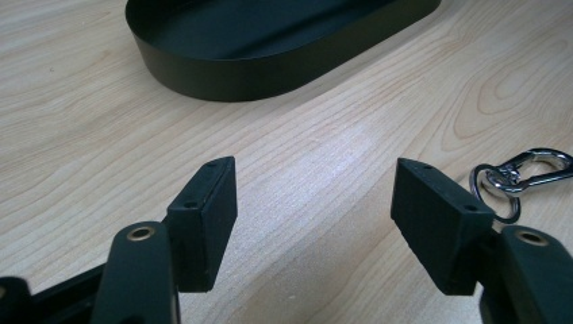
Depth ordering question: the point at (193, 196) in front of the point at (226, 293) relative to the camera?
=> Yes.
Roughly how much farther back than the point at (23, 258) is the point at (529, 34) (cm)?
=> The depth gap between the point at (23, 258) and the farther point at (529, 34) is 10.8 cm.
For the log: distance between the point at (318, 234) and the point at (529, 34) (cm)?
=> The distance from the point at (318, 234) to the point at (529, 34) is 24.8 cm.
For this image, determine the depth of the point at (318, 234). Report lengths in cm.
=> The photo places the point at (318, 234) at a depth of 13.5 cm.
